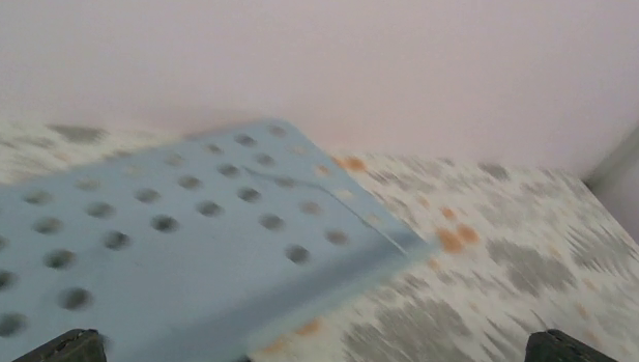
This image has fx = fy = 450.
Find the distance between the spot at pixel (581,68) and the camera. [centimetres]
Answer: 64.3 cm.
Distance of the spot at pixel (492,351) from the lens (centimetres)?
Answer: 47.1 cm.
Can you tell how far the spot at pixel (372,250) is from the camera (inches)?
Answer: 16.1 in.
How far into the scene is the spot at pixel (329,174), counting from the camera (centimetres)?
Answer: 48.7 cm.
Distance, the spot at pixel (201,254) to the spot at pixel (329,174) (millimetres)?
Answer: 171 mm.
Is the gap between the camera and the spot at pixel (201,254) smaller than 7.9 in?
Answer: No.
